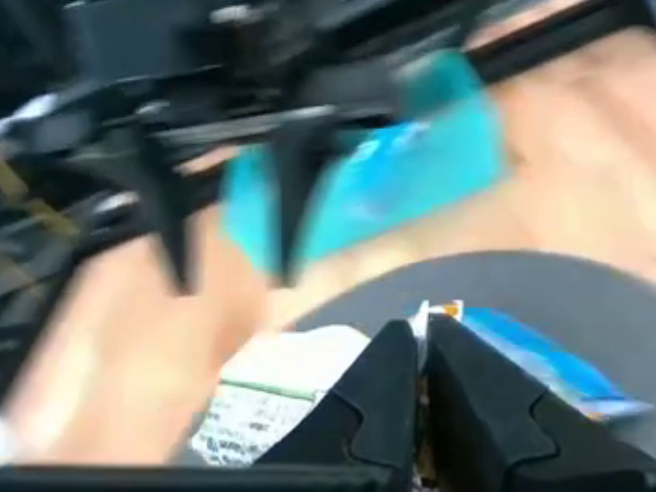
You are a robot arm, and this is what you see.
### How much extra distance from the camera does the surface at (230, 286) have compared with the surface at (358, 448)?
52.9 cm

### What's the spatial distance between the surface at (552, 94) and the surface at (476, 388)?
58.4 cm

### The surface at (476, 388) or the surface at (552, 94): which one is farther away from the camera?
the surface at (552, 94)

